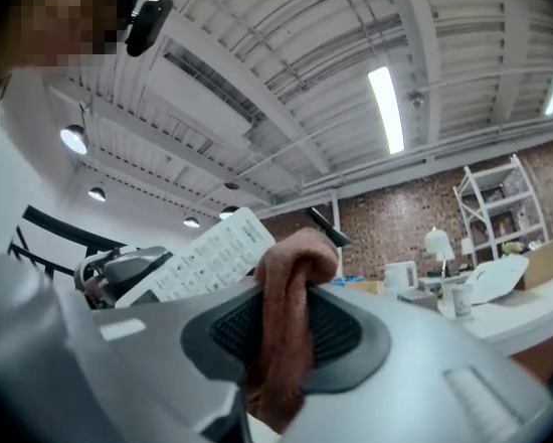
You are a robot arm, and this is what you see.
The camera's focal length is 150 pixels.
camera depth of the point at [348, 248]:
2.522 m
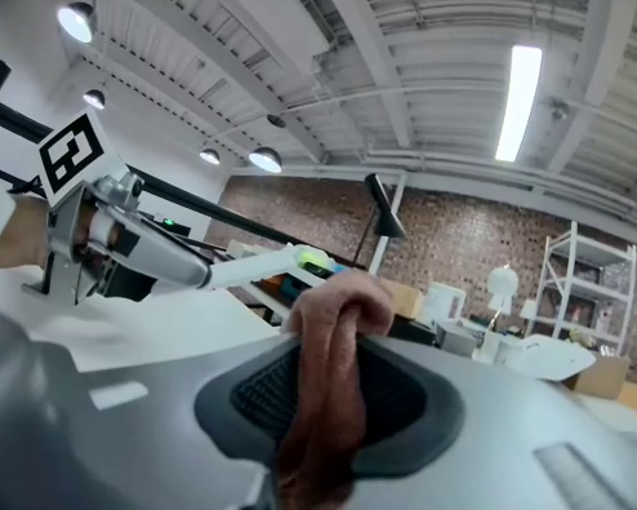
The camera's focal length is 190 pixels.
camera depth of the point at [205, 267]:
0.149 m
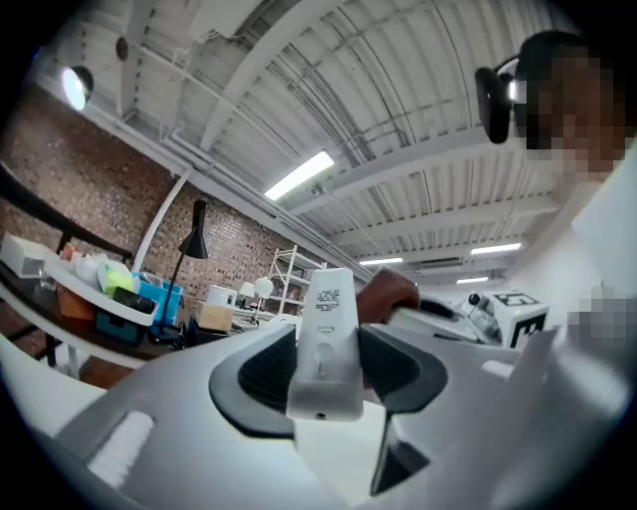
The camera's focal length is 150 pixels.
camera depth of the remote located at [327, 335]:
0.094 m
